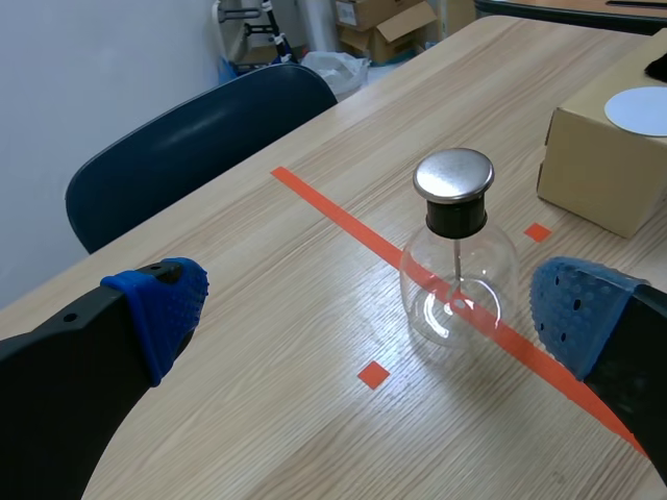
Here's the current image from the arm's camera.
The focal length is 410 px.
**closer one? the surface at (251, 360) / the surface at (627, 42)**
the surface at (251, 360)

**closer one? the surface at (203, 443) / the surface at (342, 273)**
the surface at (203, 443)

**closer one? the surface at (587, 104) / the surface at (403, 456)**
the surface at (403, 456)

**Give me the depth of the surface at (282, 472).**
around 30.9 cm

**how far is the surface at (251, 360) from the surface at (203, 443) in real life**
around 7.9 cm

